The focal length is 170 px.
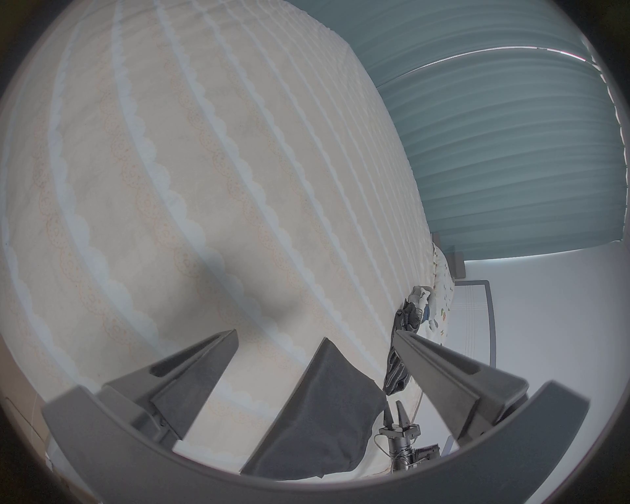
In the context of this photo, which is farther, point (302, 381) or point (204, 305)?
point (302, 381)

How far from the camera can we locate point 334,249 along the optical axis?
0.253 meters

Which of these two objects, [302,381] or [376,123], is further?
[376,123]

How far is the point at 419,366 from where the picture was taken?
62 mm

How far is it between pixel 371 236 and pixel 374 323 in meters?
0.183

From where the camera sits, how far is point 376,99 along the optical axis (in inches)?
25.15

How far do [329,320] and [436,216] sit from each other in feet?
5.156

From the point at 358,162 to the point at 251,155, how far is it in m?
0.268

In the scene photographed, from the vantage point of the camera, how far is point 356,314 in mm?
283

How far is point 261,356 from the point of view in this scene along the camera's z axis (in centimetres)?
15.3

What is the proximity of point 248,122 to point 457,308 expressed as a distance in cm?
155.7

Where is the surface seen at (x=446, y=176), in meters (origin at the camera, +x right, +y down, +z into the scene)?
(1.040, -0.596, 1.063)

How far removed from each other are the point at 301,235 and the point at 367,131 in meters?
0.442

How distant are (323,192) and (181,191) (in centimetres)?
18.6

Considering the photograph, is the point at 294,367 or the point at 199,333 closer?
the point at 199,333

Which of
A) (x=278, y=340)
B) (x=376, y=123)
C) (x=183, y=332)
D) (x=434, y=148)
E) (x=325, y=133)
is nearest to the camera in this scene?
(x=183, y=332)

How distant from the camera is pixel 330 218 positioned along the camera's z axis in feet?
0.829

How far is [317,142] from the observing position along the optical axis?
0.250 meters

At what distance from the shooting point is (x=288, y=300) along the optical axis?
18.6 centimetres

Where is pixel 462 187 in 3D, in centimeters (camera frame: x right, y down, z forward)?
(118.0, -51.2, 102.9)

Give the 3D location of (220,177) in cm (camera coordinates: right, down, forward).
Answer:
(-8.8, -7.0, 14.0)

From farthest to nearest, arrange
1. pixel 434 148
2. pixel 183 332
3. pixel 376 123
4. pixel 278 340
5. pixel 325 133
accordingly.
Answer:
pixel 434 148, pixel 376 123, pixel 325 133, pixel 278 340, pixel 183 332

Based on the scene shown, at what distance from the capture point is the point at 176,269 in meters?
0.109
